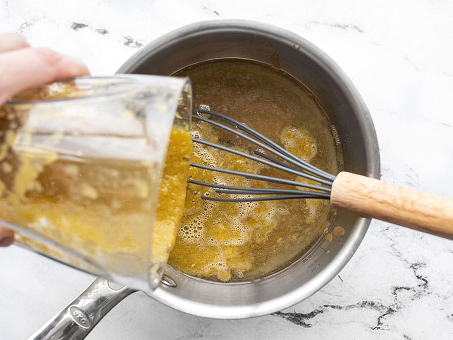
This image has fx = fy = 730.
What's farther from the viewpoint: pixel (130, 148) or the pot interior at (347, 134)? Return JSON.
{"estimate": "pot interior at (347, 134)"}
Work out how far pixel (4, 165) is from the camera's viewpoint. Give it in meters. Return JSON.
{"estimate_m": 0.402}
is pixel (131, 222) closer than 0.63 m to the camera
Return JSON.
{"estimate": true}
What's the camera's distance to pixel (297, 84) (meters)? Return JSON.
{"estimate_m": 0.548}
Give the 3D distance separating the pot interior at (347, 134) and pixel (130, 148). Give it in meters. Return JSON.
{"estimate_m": 0.189}
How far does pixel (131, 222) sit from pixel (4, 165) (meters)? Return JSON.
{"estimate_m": 0.076}
